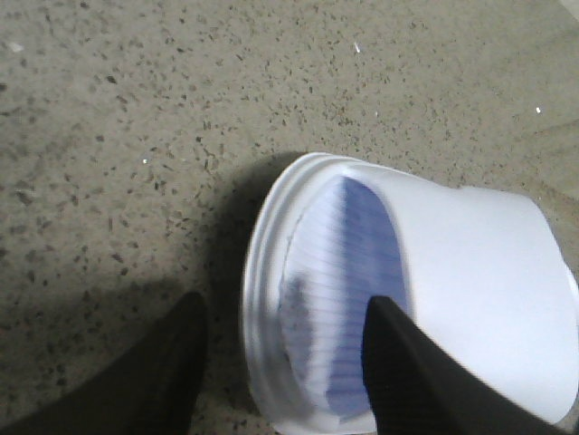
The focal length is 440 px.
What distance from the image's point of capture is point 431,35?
273mm

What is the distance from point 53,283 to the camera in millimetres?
113

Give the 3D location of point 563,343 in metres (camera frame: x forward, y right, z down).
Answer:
(0.163, 0.099, 0.052)

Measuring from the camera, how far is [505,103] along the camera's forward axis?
1.070 ft

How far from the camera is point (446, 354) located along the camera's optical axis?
8.7 cm

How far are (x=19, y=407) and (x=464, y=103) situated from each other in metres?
0.272

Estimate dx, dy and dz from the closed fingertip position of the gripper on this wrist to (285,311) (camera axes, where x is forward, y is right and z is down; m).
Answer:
(0.009, -0.001, -0.002)

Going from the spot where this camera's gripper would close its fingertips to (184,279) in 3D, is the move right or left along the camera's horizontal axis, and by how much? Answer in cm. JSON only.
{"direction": "left", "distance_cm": 3.2}

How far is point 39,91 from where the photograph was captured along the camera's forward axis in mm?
121

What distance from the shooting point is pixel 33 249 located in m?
0.112

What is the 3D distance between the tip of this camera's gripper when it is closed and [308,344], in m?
0.016

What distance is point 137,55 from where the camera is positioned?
0.142m

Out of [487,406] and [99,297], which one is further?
[99,297]

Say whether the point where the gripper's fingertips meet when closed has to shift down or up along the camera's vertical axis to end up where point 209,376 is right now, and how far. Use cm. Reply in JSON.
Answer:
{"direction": "down", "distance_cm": 2.0}

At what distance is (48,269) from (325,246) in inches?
3.09

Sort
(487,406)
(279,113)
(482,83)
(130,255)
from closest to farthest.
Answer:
(487,406) < (130,255) < (279,113) < (482,83)

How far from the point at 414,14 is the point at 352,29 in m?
0.066

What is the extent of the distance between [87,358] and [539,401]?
15.1 centimetres

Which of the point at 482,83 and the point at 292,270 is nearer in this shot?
the point at 292,270

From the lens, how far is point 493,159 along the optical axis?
29.5cm

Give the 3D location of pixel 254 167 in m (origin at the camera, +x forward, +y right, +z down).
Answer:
(0.163, -0.013, -0.012)

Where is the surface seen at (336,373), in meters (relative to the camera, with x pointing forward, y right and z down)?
(0.132, 0.014, 0.051)

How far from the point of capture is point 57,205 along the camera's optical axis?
118mm

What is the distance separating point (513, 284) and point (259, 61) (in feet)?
0.411

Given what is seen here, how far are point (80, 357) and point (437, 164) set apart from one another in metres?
0.198

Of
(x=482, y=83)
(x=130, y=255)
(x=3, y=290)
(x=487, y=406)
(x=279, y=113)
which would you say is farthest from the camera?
(x=482, y=83)

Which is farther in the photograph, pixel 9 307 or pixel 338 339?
pixel 338 339
